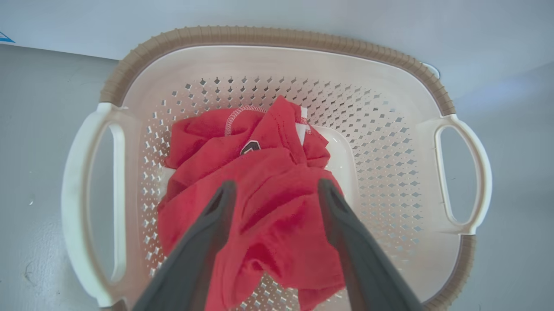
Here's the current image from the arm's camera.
closer one (the spot at pixel (x=417, y=248), the basket near (x=277, y=34)) = The basket near (x=277, y=34).
real distance the basket near (x=277, y=34) to the spot at pixel (x=497, y=185) = 22.8 in.
measured depth of the spot at pixel (x=430, y=135) = 7.3 in.
camera depth of the spot at pixel (x=497, y=185) = 17.2 in.
estimated depth of the spot at pixel (x=336, y=110) = 9.4 in.
the spot at pixel (x=99, y=42) distance from viewpoint = 7.1 in.
distance from the spot at pixel (x=336, y=110) to the spot at pixel (x=481, y=294) = 18.6 in.
the spot at pixel (x=481, y=294) z-depth = 14.7 in.
